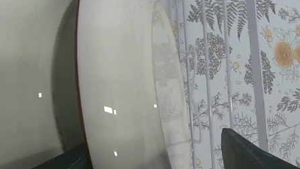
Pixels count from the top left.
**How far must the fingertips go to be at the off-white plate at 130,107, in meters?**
about 0.053 meters

